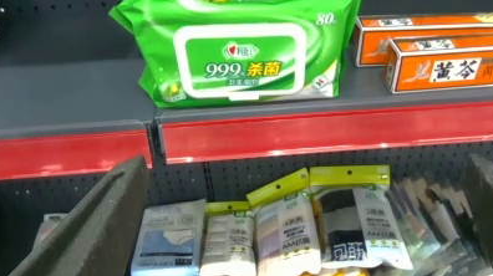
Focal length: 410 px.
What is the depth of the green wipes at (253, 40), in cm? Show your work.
Actual size ≈ 18.4 cm
Opposite edges: (139, 48), (348, 34)
Size in the image = √((348 - 139)² + (48 - 34)²) = 209 px
Distance = focal length · actual size / size in the image = 410 · 18.4 / 209 = 36.1 cm
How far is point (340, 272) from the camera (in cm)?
67.0
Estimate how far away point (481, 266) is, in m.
0.704
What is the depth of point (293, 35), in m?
0.349
